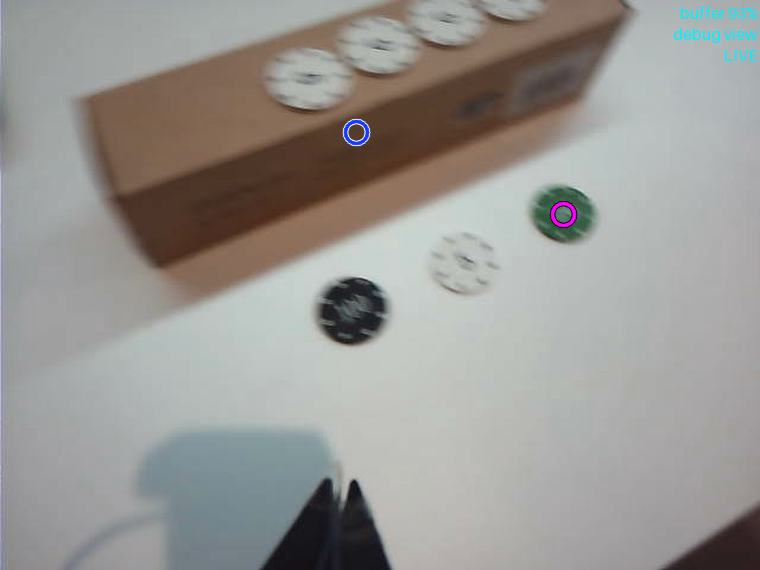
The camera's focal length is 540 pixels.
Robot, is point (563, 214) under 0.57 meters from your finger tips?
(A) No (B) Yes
(B)

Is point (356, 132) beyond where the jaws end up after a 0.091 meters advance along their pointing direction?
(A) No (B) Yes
(B)

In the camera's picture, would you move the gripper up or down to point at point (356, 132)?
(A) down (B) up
(B)

